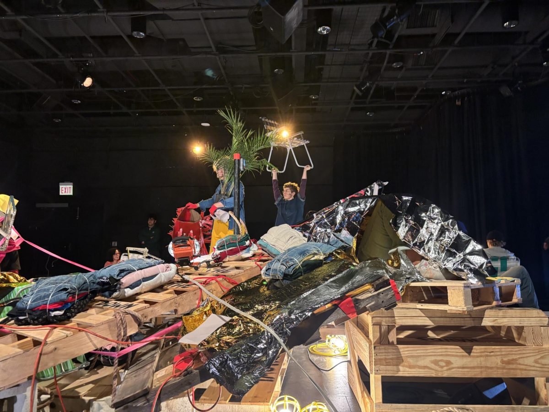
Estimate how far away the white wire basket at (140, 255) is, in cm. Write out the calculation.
Edge pixels: (120, 261), (162, 260)
Physical size ~ 33.0 cm
Size in pixels = sqrt((162 - 120)**2 + (261 - 260)**2) = 42 px
Focal length ~ 340 px
Depth = focal length * physical size / size in pixels = 340 * 33.0 / 42 = 267.1 cm
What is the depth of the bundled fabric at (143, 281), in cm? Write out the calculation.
Edge pixels: (112, 294), (175, 274)
Physical size ~ 35.8 cm
Size in pixels = sqrt((175 - 112)**2 + (294 - 274)**2) = 66 px
Depth = focal length * physical size / size in pixels = 340 * 35.8 / 66 = 184.4 cm
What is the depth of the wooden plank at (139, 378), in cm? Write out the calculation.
Edge pixels: (157, 348), (126, 404)
Physical size ~ 26.4 cm
Size in pixels = sqrt((157 - 126)**2 + (404 - 348)**2) = 64 px
Depth = focal length * physical size / size in pixels = 340 * 26.4 / 64 = 140.2 cm
